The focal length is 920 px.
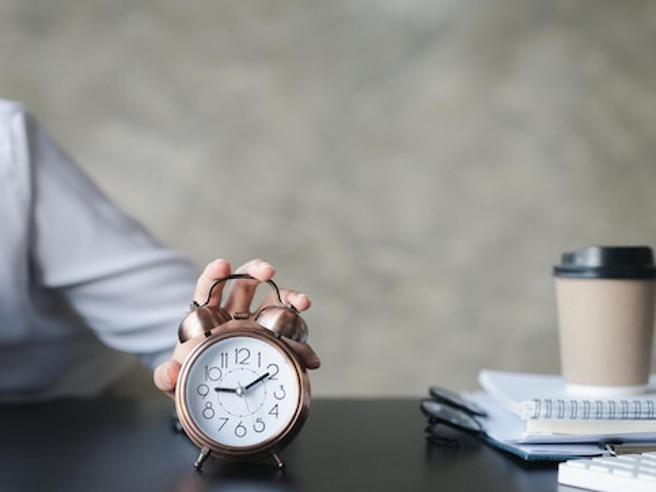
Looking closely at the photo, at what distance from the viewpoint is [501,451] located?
3.21 ft

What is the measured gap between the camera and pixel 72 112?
2159 mm

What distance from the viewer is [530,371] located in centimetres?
228

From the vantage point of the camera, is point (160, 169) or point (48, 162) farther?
point (160, 169)

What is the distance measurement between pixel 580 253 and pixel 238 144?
4.10 feet

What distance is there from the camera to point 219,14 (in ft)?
7.25

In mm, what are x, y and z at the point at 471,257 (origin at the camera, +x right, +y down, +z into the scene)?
(357, 29, 2265)

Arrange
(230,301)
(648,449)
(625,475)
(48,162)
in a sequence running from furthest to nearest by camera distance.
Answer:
(48,162) → (230,301) → (648,449) → (625,475)

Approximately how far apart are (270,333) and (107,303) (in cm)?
67

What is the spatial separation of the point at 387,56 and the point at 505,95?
0.31 m

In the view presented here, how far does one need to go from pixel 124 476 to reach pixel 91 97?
4.83 ft

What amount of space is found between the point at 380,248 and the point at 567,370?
1.13 metres

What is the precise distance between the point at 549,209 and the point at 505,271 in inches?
7.5

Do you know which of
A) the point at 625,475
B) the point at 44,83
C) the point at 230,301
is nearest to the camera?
the point at 625,475

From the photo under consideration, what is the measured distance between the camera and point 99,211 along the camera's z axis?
1.47 m

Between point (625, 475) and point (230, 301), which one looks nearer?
point (625, 475)

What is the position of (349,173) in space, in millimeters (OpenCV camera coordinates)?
(53, -177, 2239)

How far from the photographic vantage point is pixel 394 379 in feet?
7.41

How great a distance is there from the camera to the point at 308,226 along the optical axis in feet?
7.32

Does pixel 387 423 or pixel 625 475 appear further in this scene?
pixel 387 423

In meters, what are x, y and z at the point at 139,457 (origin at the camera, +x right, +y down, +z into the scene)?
(-0.19, 0.22, 0.95)

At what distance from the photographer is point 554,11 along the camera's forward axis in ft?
7.50

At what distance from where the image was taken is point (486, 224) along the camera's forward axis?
2271 mm
